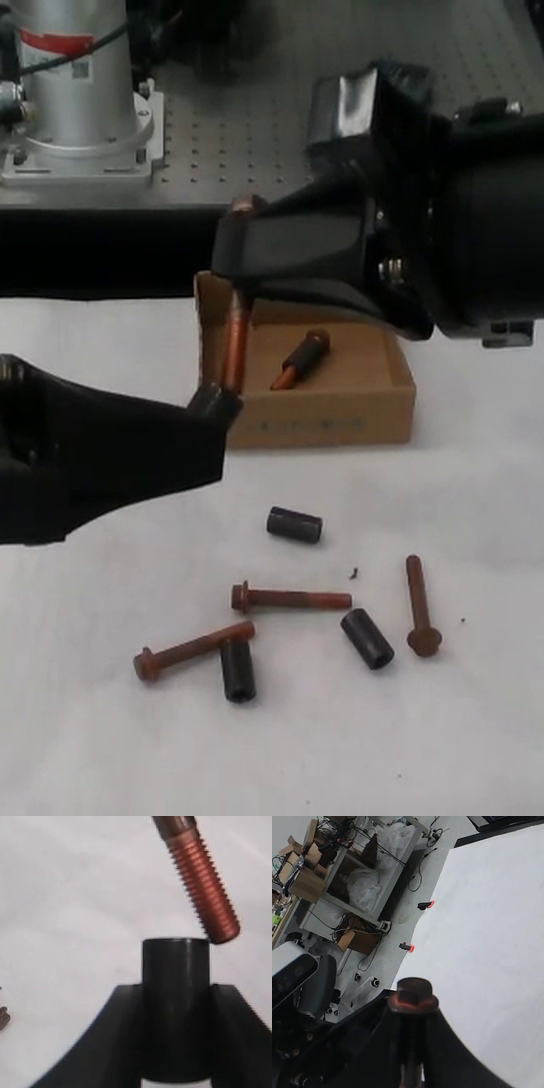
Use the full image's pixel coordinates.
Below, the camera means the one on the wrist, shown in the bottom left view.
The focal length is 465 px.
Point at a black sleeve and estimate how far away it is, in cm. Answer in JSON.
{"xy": [174, 972], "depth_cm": 10.9}
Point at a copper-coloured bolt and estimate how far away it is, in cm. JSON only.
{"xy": [197, 881], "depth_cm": 9.7}
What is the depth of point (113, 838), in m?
0.617
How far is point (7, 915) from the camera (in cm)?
44.2
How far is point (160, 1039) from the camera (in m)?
0.106
